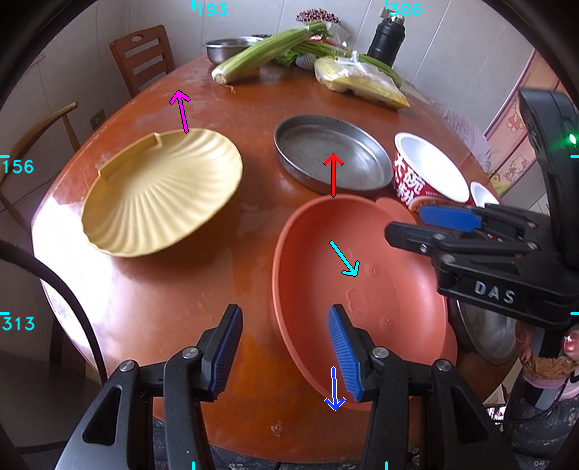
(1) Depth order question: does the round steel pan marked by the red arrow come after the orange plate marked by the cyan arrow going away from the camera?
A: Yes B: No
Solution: A
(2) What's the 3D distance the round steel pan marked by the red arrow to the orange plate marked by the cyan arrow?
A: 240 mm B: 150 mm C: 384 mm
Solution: B
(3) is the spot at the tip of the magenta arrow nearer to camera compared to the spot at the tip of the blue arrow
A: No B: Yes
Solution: A
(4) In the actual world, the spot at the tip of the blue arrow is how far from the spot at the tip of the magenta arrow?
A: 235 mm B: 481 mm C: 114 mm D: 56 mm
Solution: B
